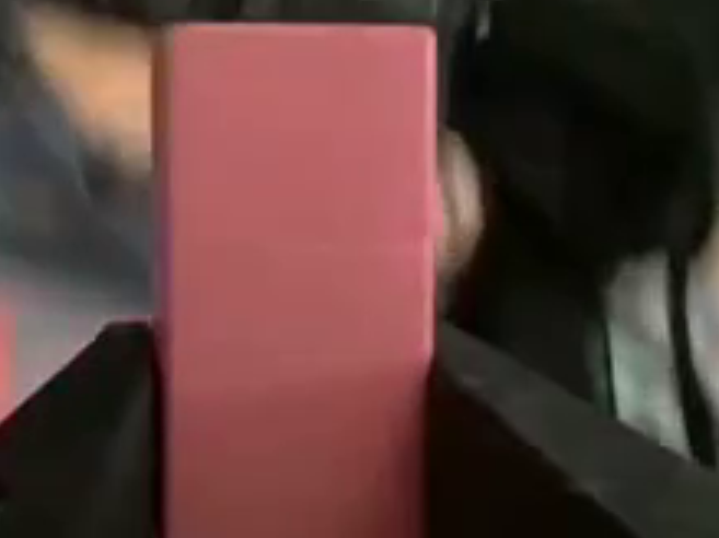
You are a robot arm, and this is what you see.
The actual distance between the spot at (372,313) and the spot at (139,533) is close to 1.1 in.
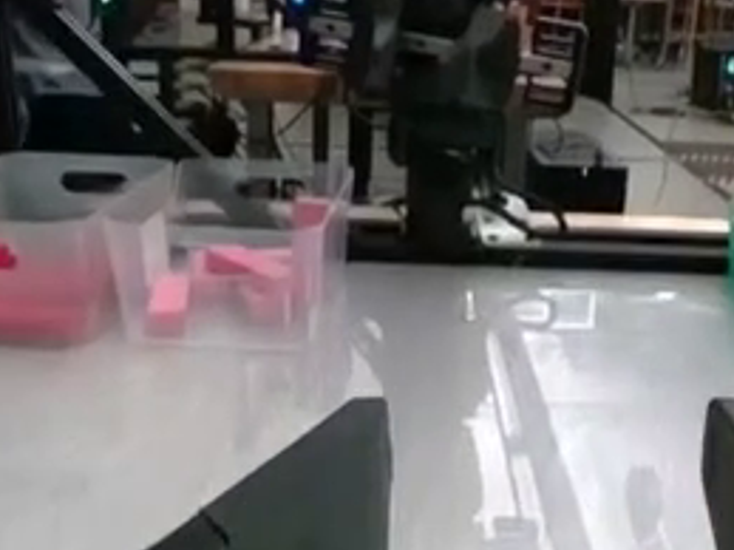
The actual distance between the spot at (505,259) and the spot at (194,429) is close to 14.1 in.
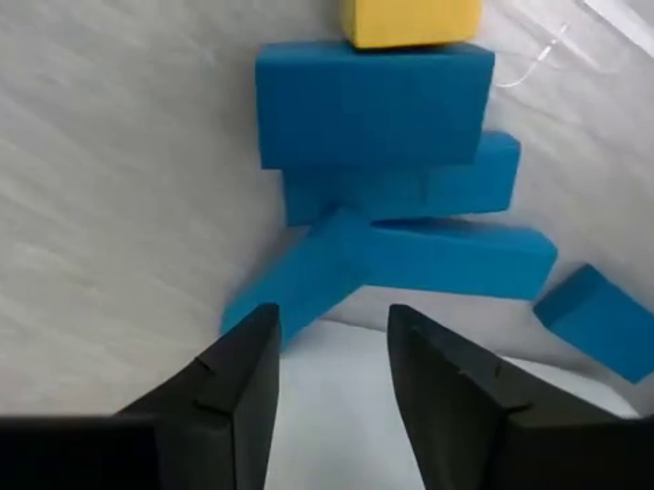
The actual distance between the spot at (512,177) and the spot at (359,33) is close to 2.8 in.
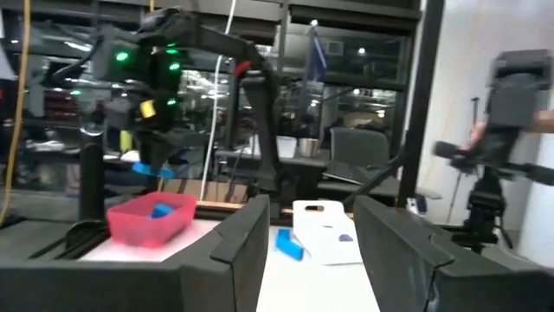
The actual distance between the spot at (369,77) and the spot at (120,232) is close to 145.0 in.
